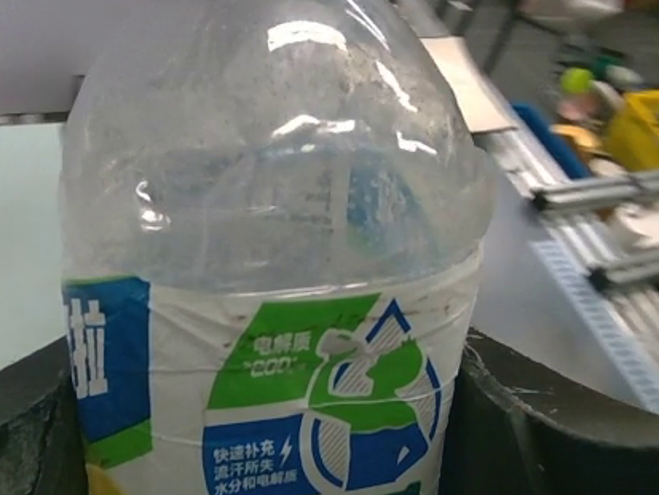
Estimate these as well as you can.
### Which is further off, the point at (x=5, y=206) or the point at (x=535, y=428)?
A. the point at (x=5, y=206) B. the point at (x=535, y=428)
A

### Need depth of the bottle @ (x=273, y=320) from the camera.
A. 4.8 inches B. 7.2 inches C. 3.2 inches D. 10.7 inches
C

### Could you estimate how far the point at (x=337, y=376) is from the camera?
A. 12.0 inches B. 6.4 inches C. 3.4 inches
C

